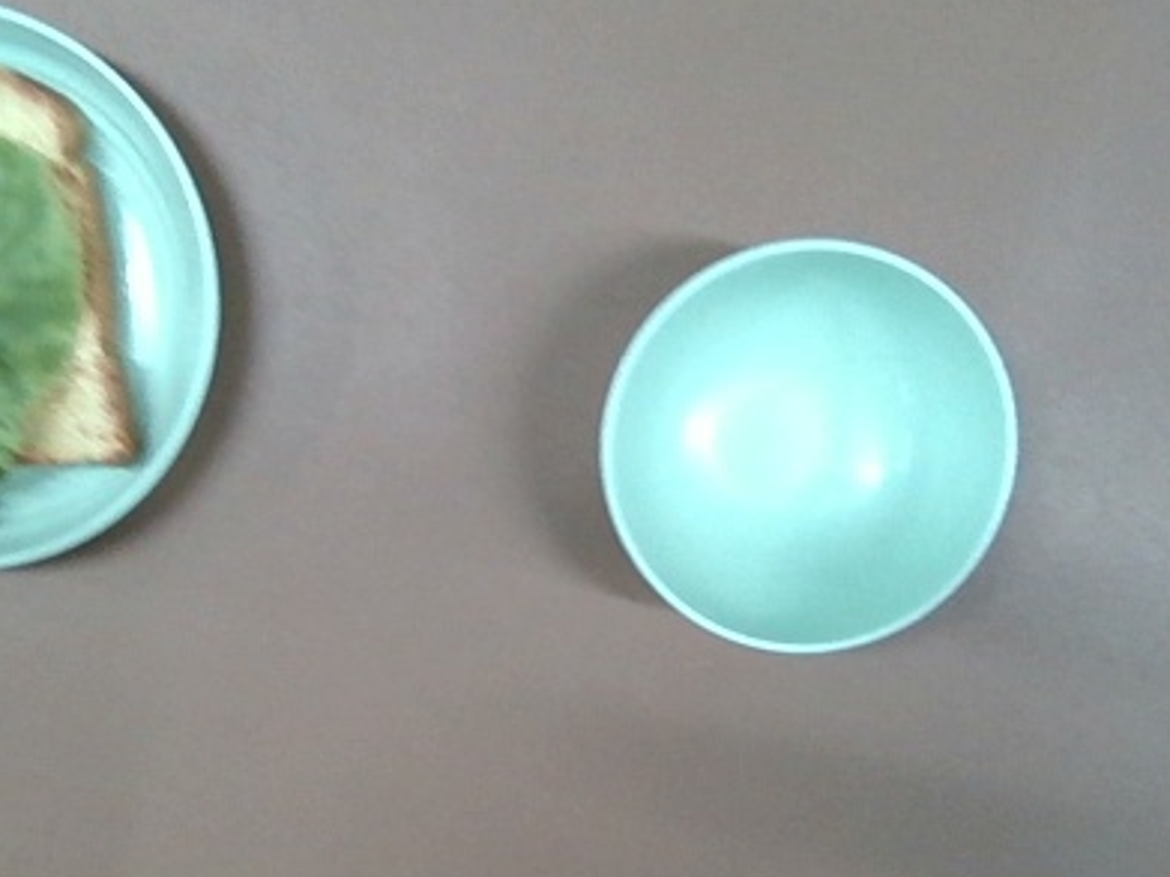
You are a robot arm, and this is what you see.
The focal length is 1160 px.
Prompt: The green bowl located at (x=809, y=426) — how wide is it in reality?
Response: Around 135 mm.

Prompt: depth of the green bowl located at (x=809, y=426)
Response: Around 419 mm.

